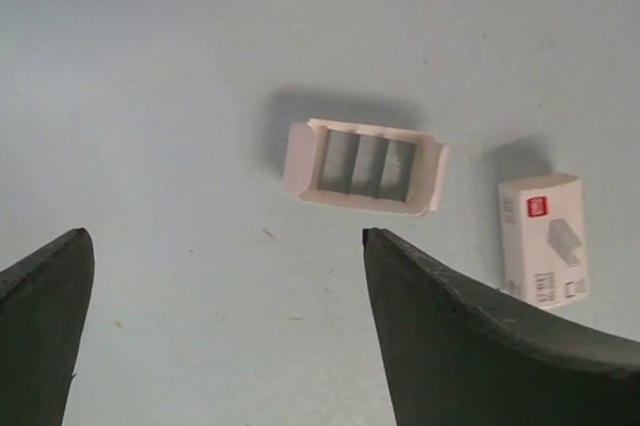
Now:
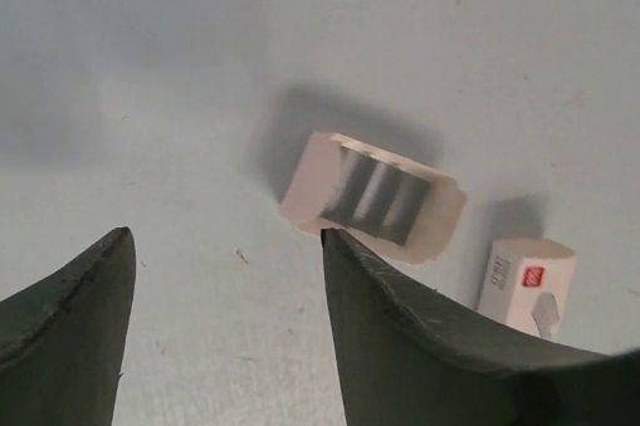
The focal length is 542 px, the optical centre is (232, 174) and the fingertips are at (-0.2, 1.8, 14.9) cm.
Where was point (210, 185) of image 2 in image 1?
[226, 180]
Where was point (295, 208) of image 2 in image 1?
[294, 184]
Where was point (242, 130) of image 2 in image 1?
[240, 133]
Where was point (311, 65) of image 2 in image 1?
[283, 72]
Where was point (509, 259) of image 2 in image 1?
[512, 196]
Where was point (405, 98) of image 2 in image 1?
[373, 79]
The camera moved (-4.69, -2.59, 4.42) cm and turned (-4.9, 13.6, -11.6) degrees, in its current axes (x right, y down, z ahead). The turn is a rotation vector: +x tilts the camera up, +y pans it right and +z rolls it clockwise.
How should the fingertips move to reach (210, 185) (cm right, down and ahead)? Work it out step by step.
Same point in image 1: (226, 180)
Lens distortion: small
Corrected for the turn = (226, 180) rotated by (4.9, -13.6, 11.6) degrees = (99, 118)
Disparity in x = 99 - 210 = -111 px
Pixels from centre = 99 - 232 = -133 px
Depth = (focal length · move right - pixels from centre · move ahead) / disparity = (542 · (-4.69) - (-133) · 4.42) / (-111) = (-2541.98 - (-587.86)) / (-111) = -1954.12 / (-111) = 17.6 cm
Right of the camera = (x - centre x) · depth / focal length = (210 - 232) · 17.6 / 542 = -0.7 cm
Down from the camera = (y - centre y) · depth / focal length = (185 - 174) · 17.6 / 542 = 0.4 cm
Offset = (right, down, depth) - fingertips = (-0.7, 0.4, 17.6) - (-0.2, 1.8, 14.9) = (-0.5, -1.4, 2.7) cm
Would the fingertips close on that exact spot? no
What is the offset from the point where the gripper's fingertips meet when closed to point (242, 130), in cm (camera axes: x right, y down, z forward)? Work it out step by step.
Same point in image 1: (240, 133)
Lens distortion: small
Corrected for the turn = (240, 133) rotated by (4.9, -13.6, 11.6) degrees = (123, 74)
Disparity in x = 123 - 242 = -119 px
Pixels from centre = 123 - 232 = -109 px
Depth = (focal length · move right - pixels from centre · move ahead) / disparity = (542 · (-4.69) - (-109) · 4.42) / (-119) = (-2541.98 - (-481.78)) / (-119) = -2060.2 / (-119) = 17.3 cm
Right of the camera = (x - centre x) · depth / focal length = (242 - 232) · 17.3 / 542 = 0.3 cm
Down from the camera = (y - centre y) · depth / focal length = (130 - 174) · 17.3 / 542 = -1.4 cm
Offset = (right, down, depth) - fingertips = (0.3, -1.4, 17.3) - (-0.2, 1.8, 14.9) = (0.5, -3.2, 2.4) cm
Would the fingertips close on that exact spot? no
